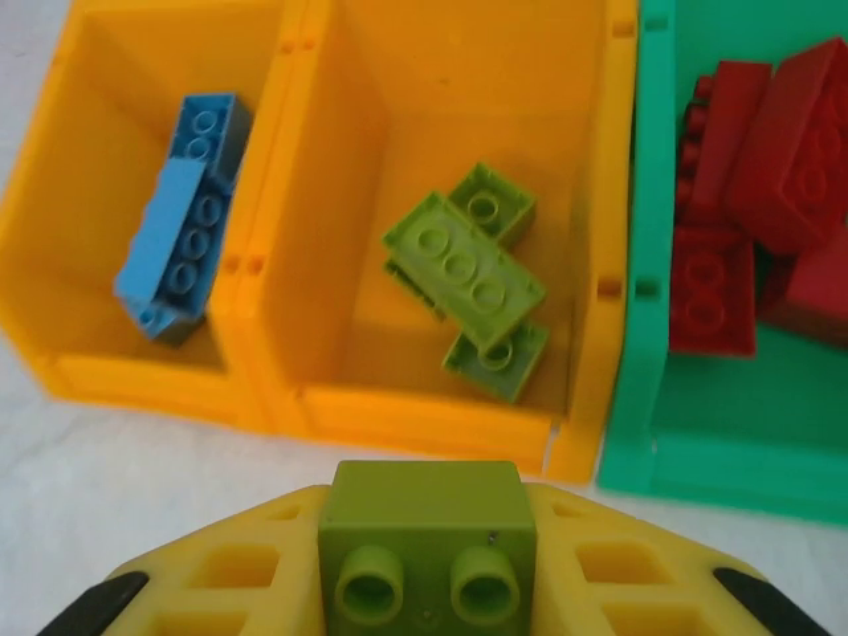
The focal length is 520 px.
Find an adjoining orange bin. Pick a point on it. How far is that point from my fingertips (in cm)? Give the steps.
Where the fingertips would meet: at (426, 516), depth ≈ 9.3 cm
Adjoining orange bin: at (407, 93), depth ≈ 24.5 cm
Forward = object depth - fingertip depth = 24.5 - 9.3 = 15.2 cm
Right of the fingertips ≈ -0.6 cm
Down from the fingertips ≈ -14.2 cm
Straight-line distance = √(forward² + right² + down²) = √(15.2² + (-0.6)² + (-14.2)²) = 20.8 cm
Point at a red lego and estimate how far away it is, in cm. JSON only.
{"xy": [787, 188], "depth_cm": 16.8}
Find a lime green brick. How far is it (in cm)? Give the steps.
Position in the image: (428, 542)
Opposite edges: (319, 548), (534, 548)
Span in the image = 534 - 319 = 215 px
Physical span ≈ 2.9 cm
Depth = focal length · physical span / span in the image = 520 · 2.9 / 215 = 7.0 cm
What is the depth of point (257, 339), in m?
0.17
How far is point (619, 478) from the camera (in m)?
0.17
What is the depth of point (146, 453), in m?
0.26
